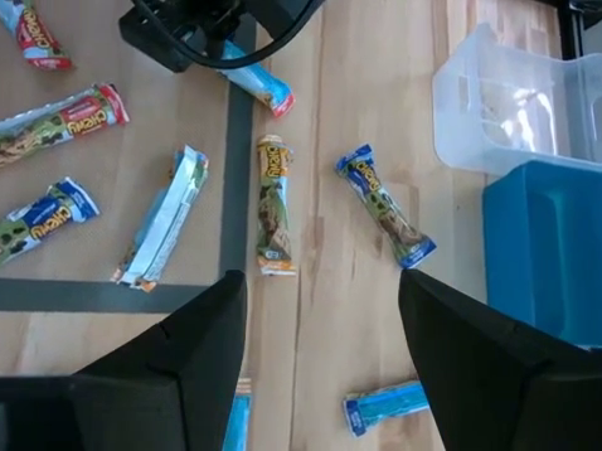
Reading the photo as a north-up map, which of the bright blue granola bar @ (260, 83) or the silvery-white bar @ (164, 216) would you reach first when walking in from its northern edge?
The bright blue granola bar

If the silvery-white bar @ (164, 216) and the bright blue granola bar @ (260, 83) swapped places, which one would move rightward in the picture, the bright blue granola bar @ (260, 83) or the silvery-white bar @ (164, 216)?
The silvery-white bar

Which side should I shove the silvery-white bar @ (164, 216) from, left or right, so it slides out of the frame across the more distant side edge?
Left

